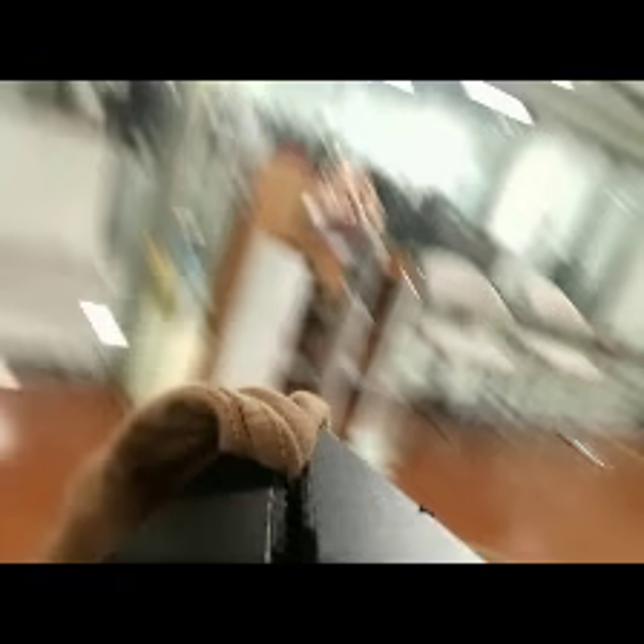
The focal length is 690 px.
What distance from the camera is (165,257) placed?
4.453 ft

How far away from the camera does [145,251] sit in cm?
137.0

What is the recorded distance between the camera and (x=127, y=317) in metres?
1.401

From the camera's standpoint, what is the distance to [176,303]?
4.455 feet

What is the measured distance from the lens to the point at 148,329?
4.482 ft
